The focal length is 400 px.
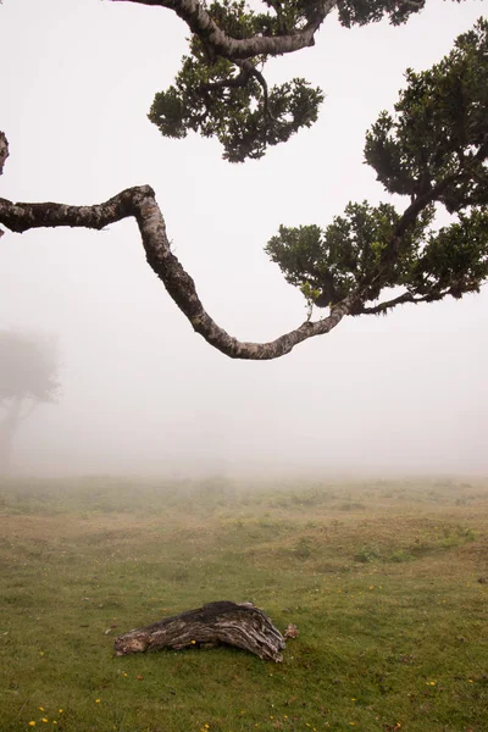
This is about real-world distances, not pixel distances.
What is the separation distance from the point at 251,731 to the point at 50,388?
77.9 meters

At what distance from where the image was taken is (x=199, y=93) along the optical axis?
13.3 m

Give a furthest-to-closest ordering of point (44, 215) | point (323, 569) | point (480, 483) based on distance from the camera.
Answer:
point (480, 483)
point (323, 569)
point (44, 215)

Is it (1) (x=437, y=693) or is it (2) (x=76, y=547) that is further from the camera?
(2) (x=76, y=547)

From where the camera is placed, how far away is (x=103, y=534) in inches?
1096

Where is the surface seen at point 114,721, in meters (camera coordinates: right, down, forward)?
(-2.70, 7.38, 8.32)

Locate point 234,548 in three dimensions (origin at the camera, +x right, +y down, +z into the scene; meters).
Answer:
(-0.55, 10.95, 24.05)

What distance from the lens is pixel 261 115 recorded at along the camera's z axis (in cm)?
1447

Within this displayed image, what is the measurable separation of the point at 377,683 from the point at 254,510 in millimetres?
27422

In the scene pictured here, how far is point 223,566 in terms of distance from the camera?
2122 cm

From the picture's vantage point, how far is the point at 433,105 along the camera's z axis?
12.6 m

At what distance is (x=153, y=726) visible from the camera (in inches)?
326

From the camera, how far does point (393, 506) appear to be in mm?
34719

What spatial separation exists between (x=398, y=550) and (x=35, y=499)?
34.6m

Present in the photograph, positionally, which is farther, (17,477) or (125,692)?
(17,477)

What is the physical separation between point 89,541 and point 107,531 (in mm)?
2023

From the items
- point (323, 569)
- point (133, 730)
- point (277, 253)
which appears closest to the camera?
point (133, 730)

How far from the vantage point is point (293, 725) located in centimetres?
878

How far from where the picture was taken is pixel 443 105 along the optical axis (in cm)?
1247

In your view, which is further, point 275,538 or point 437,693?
point 275,538

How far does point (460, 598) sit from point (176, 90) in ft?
66.7

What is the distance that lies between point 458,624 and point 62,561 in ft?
63.6

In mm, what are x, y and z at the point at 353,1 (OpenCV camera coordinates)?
(4658, -15536, 17094)
